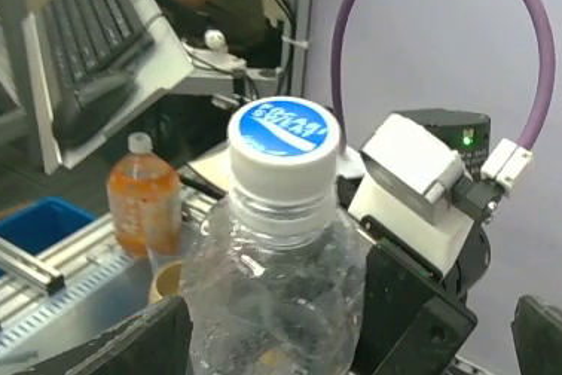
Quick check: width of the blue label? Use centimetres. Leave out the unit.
2.3
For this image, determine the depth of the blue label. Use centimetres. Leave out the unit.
15.3
